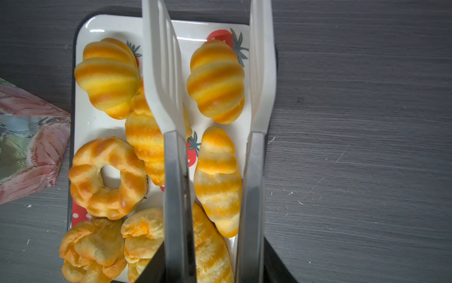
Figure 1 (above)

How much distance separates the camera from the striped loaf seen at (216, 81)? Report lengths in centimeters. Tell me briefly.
16 cm from the camera.

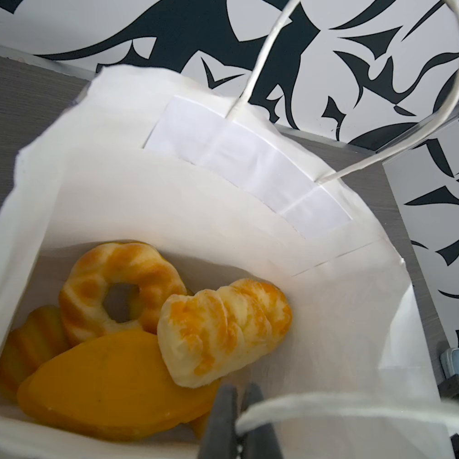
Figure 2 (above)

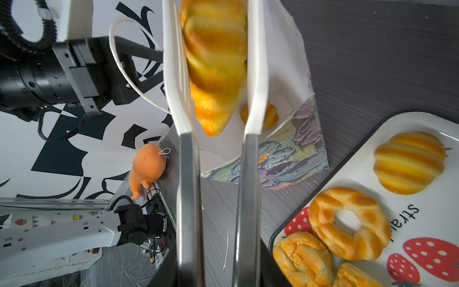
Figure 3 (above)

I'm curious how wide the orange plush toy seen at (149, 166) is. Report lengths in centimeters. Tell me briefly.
I'd say 9 cm.

